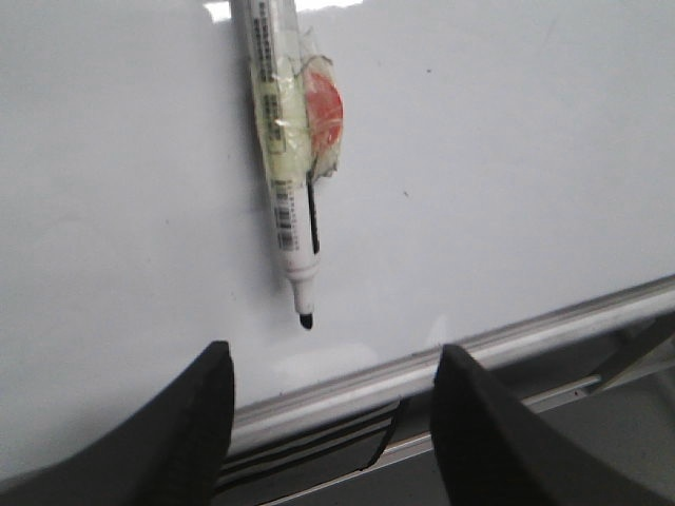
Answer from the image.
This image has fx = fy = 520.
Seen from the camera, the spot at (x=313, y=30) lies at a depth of 17.2 centimeters.
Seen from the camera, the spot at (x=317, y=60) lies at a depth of 17.2 centimeters.
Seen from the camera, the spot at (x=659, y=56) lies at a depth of 21.7 centimeters.
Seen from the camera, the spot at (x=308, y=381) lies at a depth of 22.2 centimeters.
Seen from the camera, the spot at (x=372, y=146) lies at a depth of 19.2 centimeters.
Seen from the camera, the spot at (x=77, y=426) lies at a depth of 19.5 centimeters.
